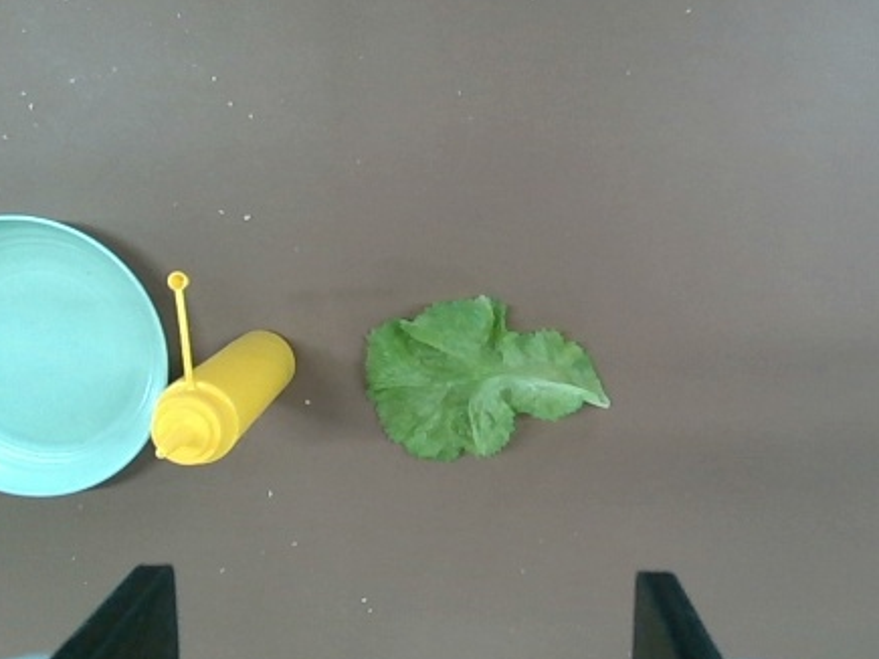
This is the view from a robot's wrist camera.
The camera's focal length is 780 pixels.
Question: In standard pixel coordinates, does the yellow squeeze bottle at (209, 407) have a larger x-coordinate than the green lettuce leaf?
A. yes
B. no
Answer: B

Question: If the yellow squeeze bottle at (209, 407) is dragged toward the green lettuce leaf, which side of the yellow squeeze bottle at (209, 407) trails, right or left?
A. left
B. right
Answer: A

